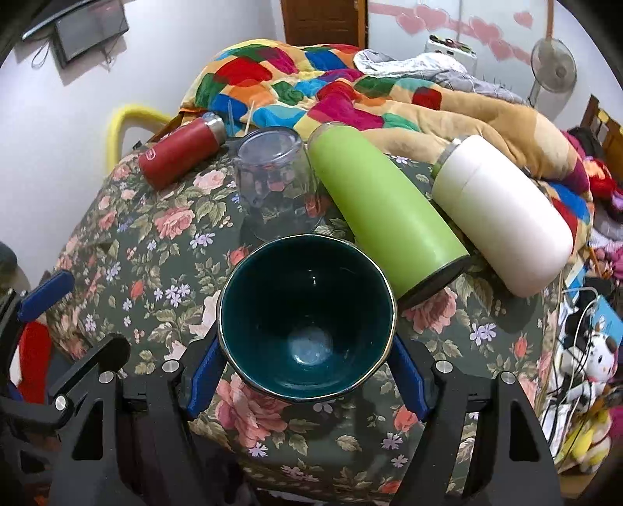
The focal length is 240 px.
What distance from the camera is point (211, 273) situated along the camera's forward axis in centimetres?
20.8

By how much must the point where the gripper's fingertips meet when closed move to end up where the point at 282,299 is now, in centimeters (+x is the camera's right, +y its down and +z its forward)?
(-1.3, -1.4, -0.3)

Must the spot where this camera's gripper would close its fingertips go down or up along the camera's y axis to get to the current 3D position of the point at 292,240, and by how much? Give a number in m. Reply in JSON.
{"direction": "up", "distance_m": 0.044}

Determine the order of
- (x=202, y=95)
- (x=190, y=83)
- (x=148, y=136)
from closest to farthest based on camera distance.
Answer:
(x=202, y=95)
(x=148, y=136)
(x=190, y=83)

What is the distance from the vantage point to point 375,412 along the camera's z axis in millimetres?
138

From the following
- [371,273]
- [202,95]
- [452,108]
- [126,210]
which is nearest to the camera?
[371,273]

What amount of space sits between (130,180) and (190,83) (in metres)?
1.33

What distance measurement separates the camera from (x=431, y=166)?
0.25 meters

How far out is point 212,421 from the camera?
0.474 feet

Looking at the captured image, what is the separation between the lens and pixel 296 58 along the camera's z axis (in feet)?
2.07

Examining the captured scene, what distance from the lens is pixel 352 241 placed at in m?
0.21

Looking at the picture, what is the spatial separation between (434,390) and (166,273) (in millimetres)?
238

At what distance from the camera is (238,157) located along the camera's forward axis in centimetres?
16.1

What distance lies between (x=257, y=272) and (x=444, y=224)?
0.12 meters

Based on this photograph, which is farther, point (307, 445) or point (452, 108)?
point (452, 108)

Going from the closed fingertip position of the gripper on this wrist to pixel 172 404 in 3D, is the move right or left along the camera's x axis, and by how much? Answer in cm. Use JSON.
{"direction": "left", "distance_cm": 4.2}

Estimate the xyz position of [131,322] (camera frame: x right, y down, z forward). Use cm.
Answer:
(-17.5, 6.6, 19.2)

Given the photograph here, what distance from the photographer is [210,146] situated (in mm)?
275

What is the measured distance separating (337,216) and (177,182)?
0.737ft

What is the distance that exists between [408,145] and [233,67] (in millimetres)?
552

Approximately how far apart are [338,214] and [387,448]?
8.00 inches

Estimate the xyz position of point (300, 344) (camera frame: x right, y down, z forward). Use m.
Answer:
(-0.002, 0.049, 0.131)

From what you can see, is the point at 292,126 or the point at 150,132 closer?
the point at 292,126

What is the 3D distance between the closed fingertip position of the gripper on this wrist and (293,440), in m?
0.09

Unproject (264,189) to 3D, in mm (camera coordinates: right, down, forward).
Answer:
(-29, -49, 168)

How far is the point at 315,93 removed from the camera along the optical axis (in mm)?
572
